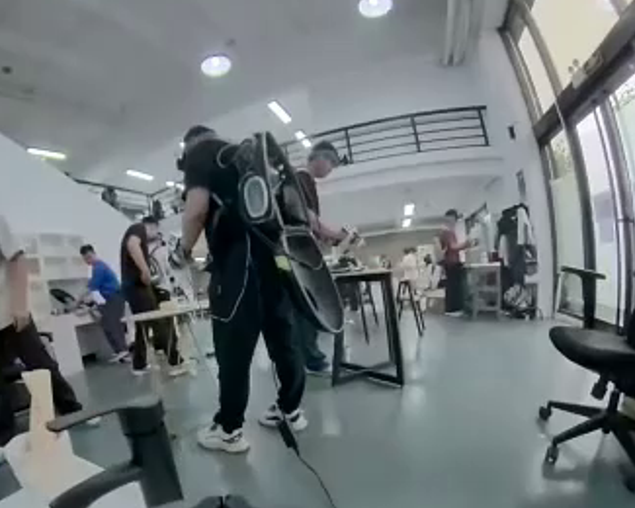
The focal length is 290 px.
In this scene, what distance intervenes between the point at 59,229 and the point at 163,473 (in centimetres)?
443.5

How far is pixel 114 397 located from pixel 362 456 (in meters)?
1.948

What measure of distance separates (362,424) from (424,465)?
0.415 metres

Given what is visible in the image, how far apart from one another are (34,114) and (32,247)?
15.845ft

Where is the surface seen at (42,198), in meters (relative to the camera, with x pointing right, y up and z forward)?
(-3.460, 1.053, 2.983)

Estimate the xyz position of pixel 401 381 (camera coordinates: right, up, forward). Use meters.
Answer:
(0.567, -0.767, 1.799)

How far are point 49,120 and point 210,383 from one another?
24.889 feet

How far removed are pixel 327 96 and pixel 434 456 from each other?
6.682 m

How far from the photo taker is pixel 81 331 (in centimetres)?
304.3

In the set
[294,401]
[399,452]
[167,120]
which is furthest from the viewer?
[167,120]

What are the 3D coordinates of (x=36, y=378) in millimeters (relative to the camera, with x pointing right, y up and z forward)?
(-448, -169, 306)

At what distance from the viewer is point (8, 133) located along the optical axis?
487.3 cm

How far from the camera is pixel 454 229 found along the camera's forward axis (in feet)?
15.259

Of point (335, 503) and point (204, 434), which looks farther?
point (204, 434)

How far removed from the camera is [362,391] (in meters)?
1.757

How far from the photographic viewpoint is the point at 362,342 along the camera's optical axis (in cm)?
307.4

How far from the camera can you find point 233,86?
20.933 feet

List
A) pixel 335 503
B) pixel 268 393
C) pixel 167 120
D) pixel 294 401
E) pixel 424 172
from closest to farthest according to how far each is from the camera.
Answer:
1. pixel 335 503
2. pixel 294 401
3. pixel 268 393
4. pixel 424 172
5. pixel 167 120

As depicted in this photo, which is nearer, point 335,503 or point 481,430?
point 335,503

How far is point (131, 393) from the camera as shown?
5.982 feet

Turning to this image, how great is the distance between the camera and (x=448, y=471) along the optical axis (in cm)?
92.6

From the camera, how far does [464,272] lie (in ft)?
15.040

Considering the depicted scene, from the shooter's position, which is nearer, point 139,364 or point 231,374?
point 231,374
